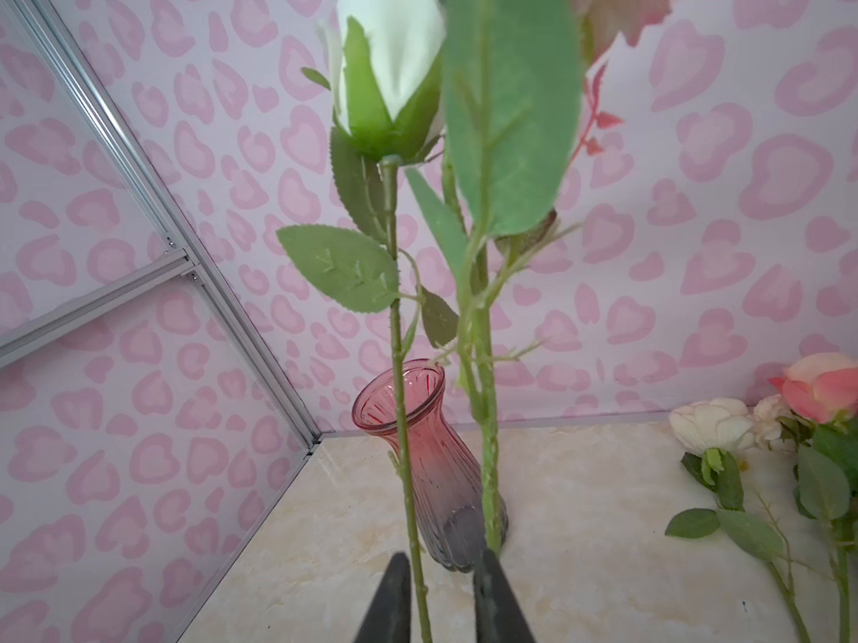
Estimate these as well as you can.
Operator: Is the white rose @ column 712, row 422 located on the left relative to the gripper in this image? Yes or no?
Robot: No.
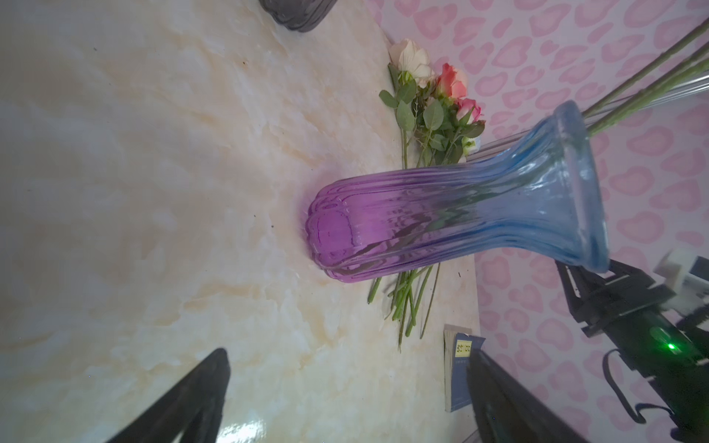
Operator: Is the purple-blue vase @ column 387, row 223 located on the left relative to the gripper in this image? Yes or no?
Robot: No.
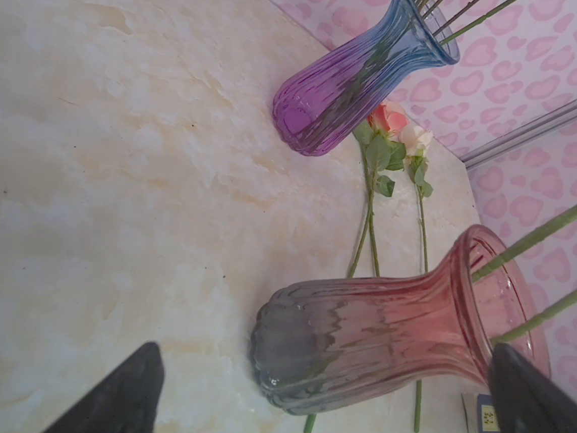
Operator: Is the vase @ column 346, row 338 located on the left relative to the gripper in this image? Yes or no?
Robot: No.
